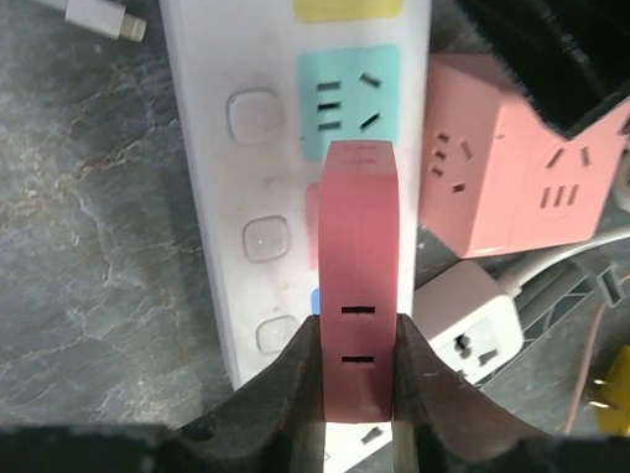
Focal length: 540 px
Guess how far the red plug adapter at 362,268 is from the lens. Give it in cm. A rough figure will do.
roughly 11 centimetres
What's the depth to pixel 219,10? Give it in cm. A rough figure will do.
roughly 14 centimetres
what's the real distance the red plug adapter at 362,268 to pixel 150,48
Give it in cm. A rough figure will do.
roughly 11 centimetres
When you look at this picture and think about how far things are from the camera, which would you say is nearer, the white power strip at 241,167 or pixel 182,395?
the white power strip at 241,167
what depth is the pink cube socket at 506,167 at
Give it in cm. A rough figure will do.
roughly 17 centimetres
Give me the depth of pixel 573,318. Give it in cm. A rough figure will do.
roughly 32 centimetres
